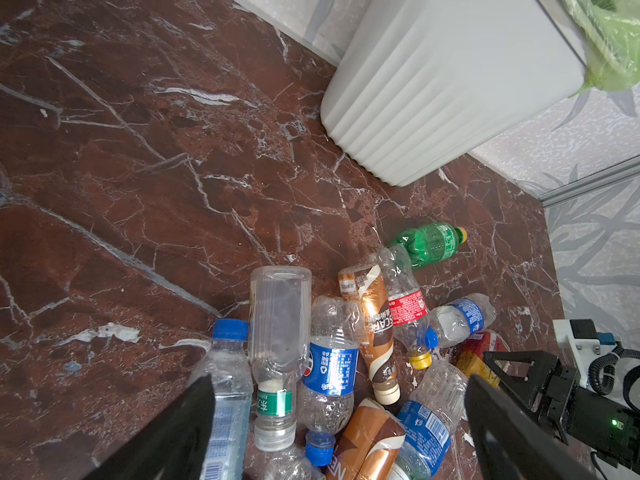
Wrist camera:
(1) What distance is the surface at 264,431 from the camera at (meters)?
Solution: 0.261 m
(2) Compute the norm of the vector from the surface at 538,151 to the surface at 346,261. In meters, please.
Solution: 0.630 m
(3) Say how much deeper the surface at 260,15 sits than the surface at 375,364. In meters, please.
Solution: 0.122 m
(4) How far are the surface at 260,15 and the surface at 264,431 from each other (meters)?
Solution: 0.553 m
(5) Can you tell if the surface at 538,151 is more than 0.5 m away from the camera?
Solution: yes
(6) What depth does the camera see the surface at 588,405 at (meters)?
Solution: 0.287 m
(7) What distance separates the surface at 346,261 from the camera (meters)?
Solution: 0.394 m
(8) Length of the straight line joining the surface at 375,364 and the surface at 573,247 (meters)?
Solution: 0.749 m
